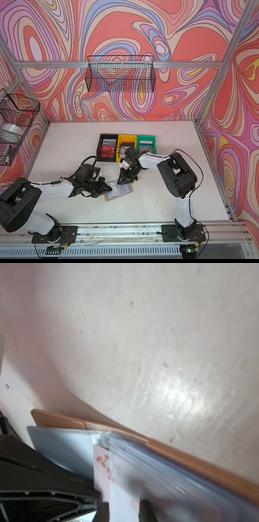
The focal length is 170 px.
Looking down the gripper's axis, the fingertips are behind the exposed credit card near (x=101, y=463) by 2.5 cm.
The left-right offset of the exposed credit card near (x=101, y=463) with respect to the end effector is 1.8 cm left.
